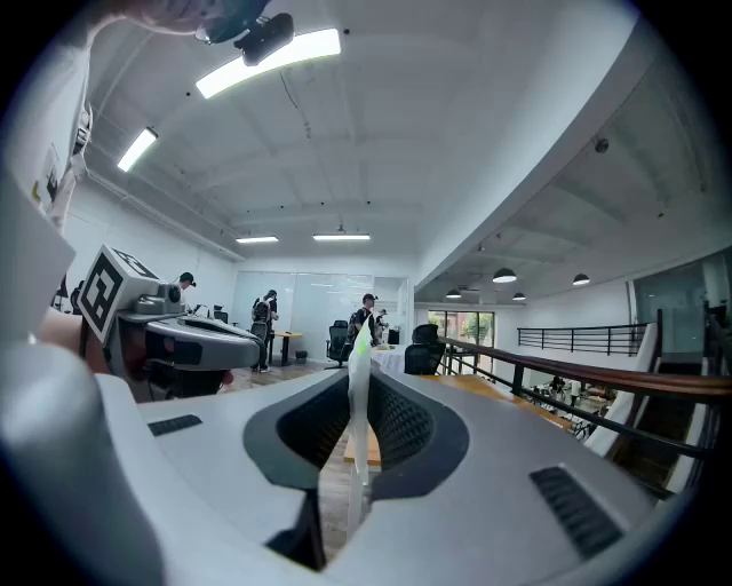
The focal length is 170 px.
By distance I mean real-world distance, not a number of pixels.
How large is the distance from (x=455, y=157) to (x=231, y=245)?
5847 mm

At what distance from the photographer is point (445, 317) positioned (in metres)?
6.98

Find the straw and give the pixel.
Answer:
(358,401)

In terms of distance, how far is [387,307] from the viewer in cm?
473.2

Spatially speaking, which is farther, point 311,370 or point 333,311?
point 333,311

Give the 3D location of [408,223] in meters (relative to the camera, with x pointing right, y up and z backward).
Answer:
(1.094, 1.631, -4.079)

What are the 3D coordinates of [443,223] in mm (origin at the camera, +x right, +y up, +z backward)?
(1206, 1009, -2436)

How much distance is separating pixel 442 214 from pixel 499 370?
8401mm

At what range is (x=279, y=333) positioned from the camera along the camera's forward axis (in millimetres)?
3539

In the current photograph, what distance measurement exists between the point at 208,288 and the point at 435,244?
592.6 centimetres

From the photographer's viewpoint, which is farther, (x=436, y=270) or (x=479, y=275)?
(x=479, y=275)

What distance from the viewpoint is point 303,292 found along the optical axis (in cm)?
456.1

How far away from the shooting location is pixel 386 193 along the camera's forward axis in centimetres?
324.6

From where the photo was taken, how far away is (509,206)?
42.52 inches

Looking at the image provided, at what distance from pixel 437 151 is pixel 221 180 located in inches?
167.79

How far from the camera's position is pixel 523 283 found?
5871 mm

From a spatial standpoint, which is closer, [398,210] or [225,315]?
[398,210]

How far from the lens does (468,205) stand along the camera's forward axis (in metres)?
1.62
